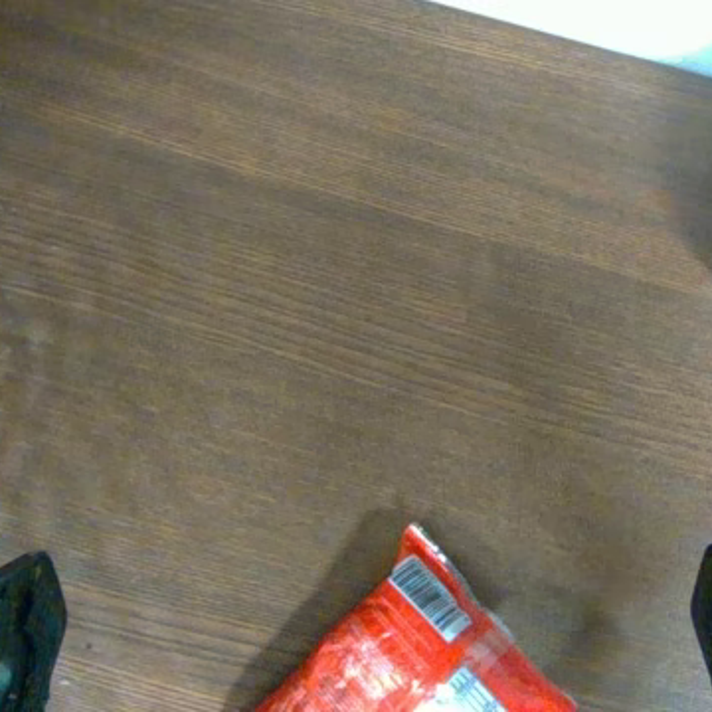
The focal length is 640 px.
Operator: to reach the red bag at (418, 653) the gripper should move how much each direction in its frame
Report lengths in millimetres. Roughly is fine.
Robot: right by 16, down by 182 and forward by 136
